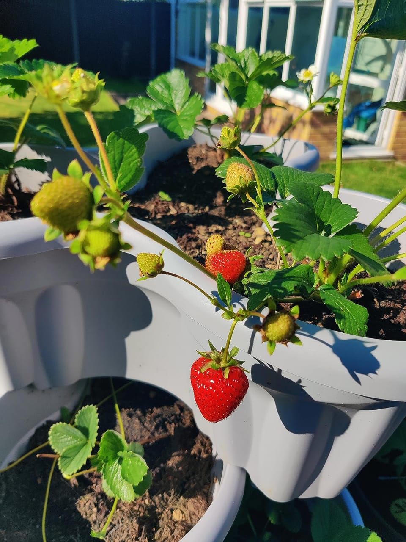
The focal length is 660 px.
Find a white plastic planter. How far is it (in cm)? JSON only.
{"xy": [172, 147], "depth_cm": 60.4}
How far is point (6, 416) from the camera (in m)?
0.492
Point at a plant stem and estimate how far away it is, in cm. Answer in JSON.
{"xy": [341, 111], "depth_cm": 38.8}
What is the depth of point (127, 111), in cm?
57.0
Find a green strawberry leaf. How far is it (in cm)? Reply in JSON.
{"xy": [313, 222], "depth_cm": 34.9}
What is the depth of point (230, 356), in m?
0.345
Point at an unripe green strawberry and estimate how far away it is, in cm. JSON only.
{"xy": [63, 203], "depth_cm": 27.8}
